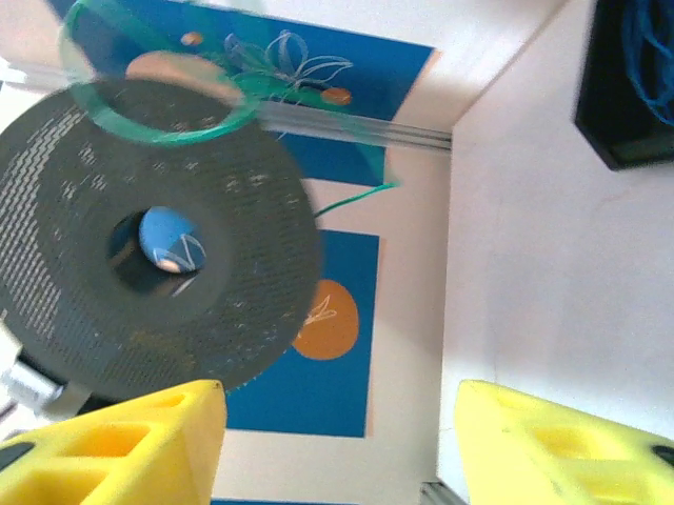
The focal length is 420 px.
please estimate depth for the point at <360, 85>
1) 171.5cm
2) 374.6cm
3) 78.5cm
3
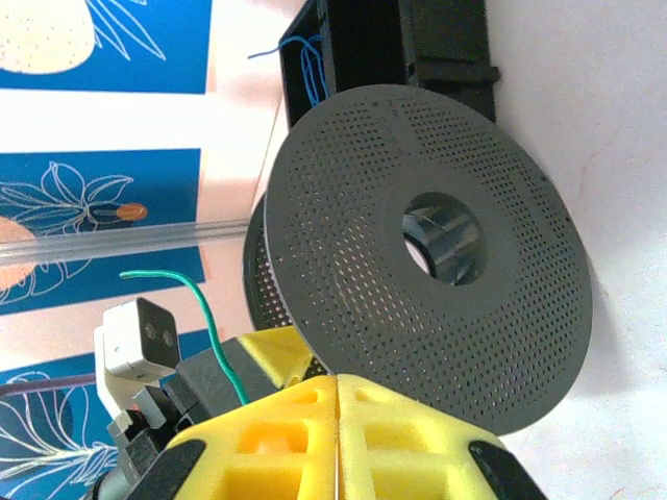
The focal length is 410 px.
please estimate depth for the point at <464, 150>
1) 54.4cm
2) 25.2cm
2
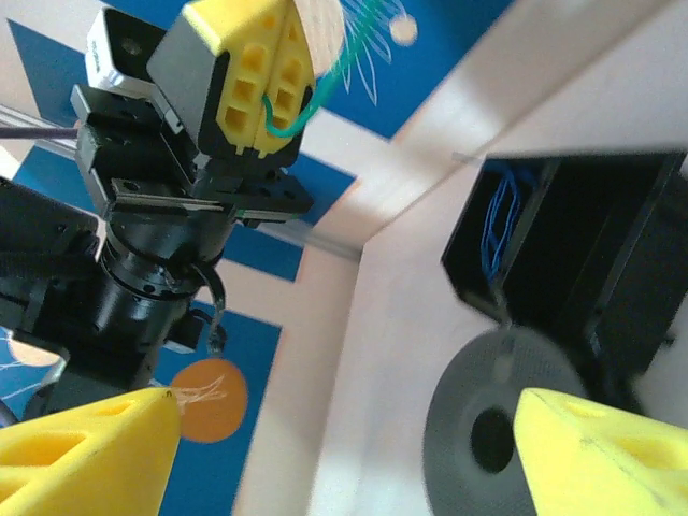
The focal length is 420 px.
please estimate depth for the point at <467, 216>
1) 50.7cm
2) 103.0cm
1
